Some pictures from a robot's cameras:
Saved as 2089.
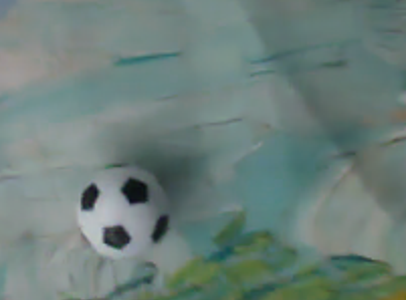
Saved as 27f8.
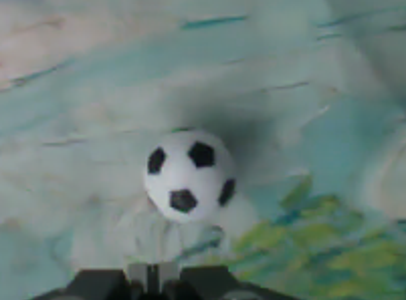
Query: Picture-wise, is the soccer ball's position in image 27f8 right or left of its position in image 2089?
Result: right
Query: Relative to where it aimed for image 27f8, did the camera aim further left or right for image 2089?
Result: right
